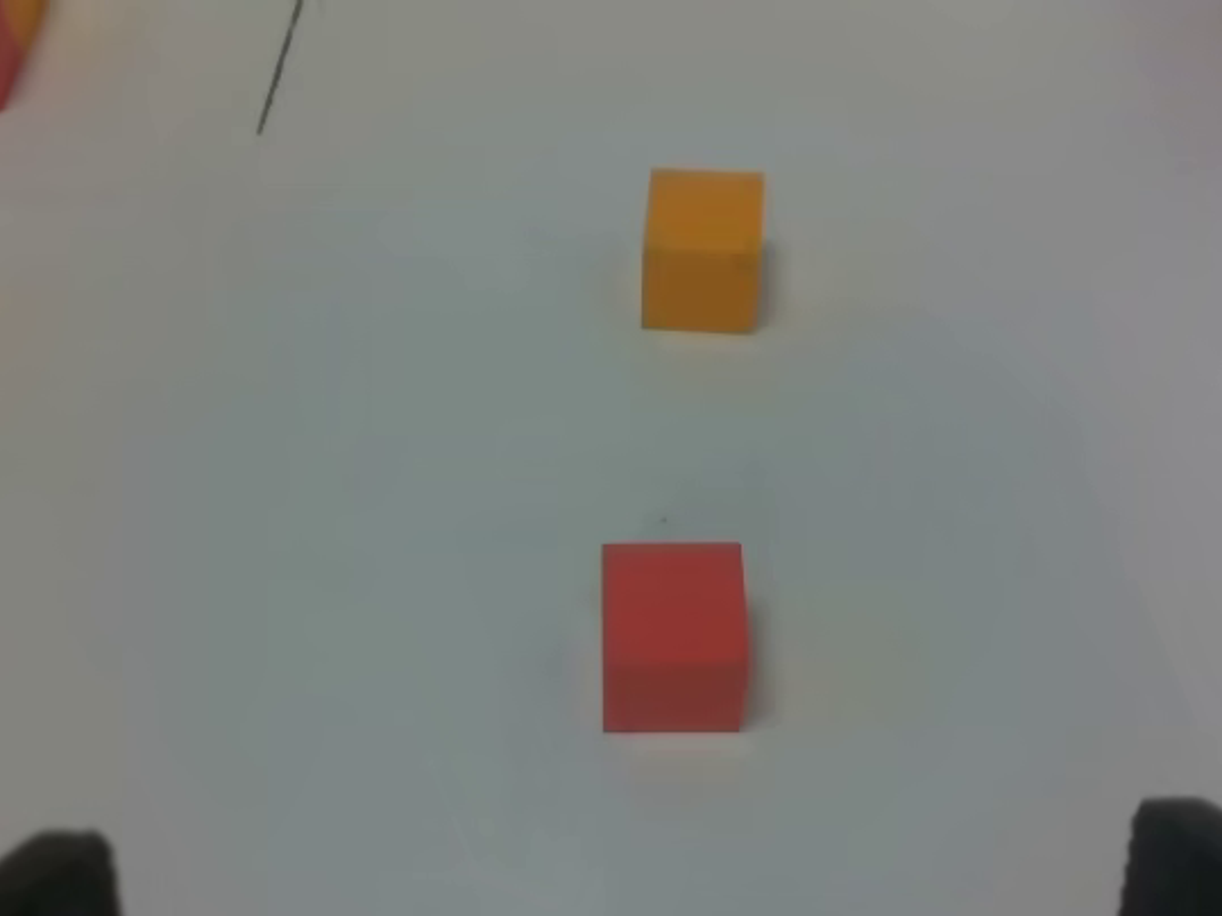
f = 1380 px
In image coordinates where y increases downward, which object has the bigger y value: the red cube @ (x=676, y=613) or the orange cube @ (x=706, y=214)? The red cube
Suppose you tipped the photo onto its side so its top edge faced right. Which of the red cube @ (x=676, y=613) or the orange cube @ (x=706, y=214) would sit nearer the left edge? The red cube
